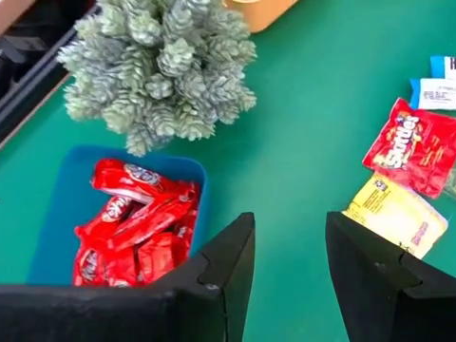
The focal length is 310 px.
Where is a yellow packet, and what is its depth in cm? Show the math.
Position in the image: (388, 208)
Endpoints: (359, 191), (438, 238)
Size in the image = sqrt((438 - 359)^2 + (238 - 191)^2) = 92 px
Actual size ≈ 8.1 cm
Depth = focal length * actual size / size in the image = 310 * 8.1 / 92 = 27.3 cm
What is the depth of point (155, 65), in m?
0.219
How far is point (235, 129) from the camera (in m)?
0.324
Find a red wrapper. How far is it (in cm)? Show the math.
Position in the image: (413, 153)
Endpoints: (383, 128), (454, 163)
Size in the image = sqrt((454 - 383)^2 + (163 - 128)^2) = 79 px
Actual size ≈ 7.1 cm
Depth = focal length * actual size / size in the image = 310 * 7.1 / 79 = 27.9 cm
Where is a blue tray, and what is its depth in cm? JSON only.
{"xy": [78, 202], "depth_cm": 27.2}
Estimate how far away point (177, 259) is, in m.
0.255
